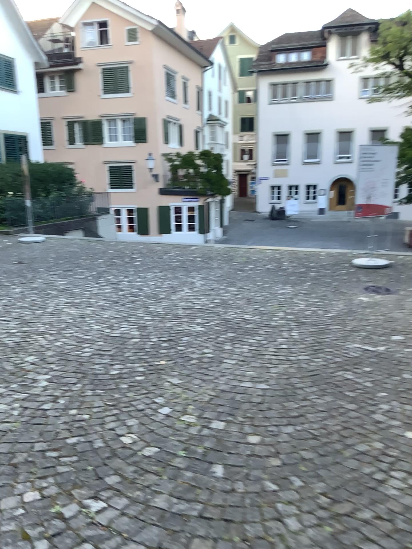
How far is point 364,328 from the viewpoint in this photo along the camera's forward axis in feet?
15.3

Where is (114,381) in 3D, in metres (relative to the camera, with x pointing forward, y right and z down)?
(3.19, -0.64, 0.79)

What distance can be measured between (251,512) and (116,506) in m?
0.56

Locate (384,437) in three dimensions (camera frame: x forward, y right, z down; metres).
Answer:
(2.48, 0.98, 0.92)

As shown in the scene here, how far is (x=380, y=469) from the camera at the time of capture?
7.14 ft

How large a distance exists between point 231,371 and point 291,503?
1.54m

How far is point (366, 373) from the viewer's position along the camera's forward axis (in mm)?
3445

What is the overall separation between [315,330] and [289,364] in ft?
3.52

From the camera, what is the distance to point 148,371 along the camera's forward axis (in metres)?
3.40

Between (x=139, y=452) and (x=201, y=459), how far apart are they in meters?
0.32

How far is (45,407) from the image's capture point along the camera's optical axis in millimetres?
2773

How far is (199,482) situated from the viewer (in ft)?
6.75

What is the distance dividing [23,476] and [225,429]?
1055 mm

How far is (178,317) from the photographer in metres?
4.94

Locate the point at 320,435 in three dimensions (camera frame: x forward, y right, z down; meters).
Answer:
(2.49, 0.63, 0.91)

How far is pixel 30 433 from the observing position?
247 cm

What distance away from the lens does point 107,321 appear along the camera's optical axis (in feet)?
15.6
